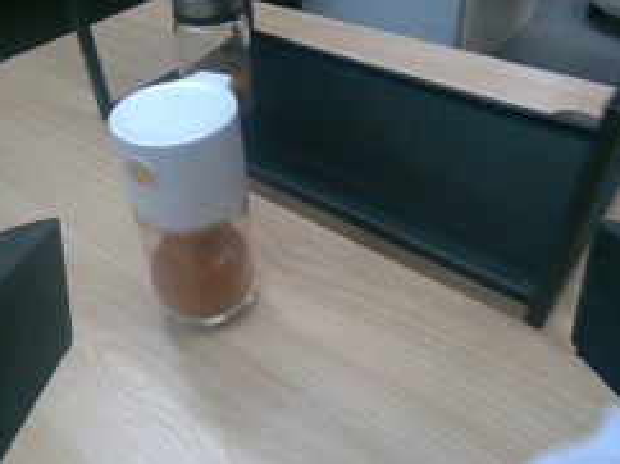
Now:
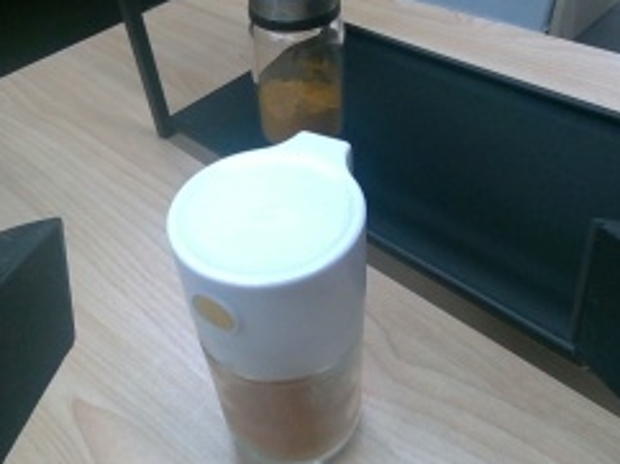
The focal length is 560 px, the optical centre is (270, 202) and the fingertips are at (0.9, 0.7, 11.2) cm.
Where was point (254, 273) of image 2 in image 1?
[167, 138]
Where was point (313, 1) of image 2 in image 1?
[222, 1]
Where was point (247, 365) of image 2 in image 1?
[164, 218]
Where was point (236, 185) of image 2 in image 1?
[154, 100]
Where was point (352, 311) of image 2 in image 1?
[240, 175]
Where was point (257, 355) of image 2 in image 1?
[171, 206]
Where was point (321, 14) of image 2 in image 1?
[228, 11]
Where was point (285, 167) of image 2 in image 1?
[187, 89]
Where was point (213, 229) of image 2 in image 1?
[139, 119]
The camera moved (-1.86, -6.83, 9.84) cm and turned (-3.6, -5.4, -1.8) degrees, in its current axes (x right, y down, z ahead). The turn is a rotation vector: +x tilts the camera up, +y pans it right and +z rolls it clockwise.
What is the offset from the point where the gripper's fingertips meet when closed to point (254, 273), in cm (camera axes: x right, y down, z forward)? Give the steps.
Same point in image 1: (167, 138)
Lens distortion: small
Without the rotation = (167, 138) rotated by (3.6, 5.4, 1.8) degrees = (223, 101)
Disparity in y = 101 - 273 = -172 px
Pixels from centre = 101 - 202 = -101 px
Depth = (focal length * move down - pixels from centre * move ahead) / disparity = (560 * (-6.83) - (-101) * 9.84) / (-172) = (-3824.8 - (-993.84)) / (-172) = -2830.96 / (-172) = 16.5 cm
Right of the camera = (x - centre x) * depth / focal length = (254 - 270) * 16.5 / 560 = -0.5 cm
Down from the camera = (y - centre y) * depth / focal length = (273 - 202) * 16.5 / 560 = 2.1 cm
From the fingertips = (right, down, depth) - fingertips = (-0.5, 2.1, 16.5) - (0.9, 0.7, 11.2) = (-1.4, 1.4, 5.3) cm
Would closing now pinch that exact spot? no
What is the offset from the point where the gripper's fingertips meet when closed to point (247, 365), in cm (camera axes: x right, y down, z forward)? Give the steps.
Same point in image 1: (164, 218)
Lens distortion: small
Without the rotation = (164, 218) rotated by (3.6, 5.4, 1.8) degrees = (218, 180)
Disparity in y = 180 - 365 = -185 px
Pixels from centre = 180 - 202 = -22 px
Depth = (focal length * move down - pixels from centre * move ahead) / disparity = (560 * (-6.83) - (-22) * 9.84) / (-185) = (-3824.8 - (-216.48)) / (-185) = -3608.32 / (-185) = 19.5 cm
Right of the camera = (x - centre x) * depth / focal length = (247 - 270) * 19.5 / 560 = -0.8 cm
Down from the camera = (y - centre y) * depth / focal length = (365 - 202) * 19.5 / 560 = 5.7 cm
From the fingertips = (right, down, depth) - fingertips = (-0.8, 5.7, 19.5) - (0.9, 0.7, 11.2) = (-1.7, 5.0, 8.3) cm
Would closing now pinch that exact spot? no
